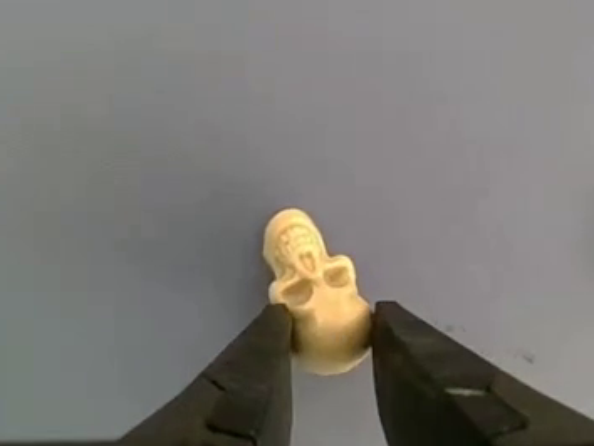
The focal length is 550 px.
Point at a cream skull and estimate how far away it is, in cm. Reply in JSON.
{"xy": [314, 285], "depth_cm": 10.7}
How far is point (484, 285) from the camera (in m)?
0.131
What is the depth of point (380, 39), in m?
0.116
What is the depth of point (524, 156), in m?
0.127
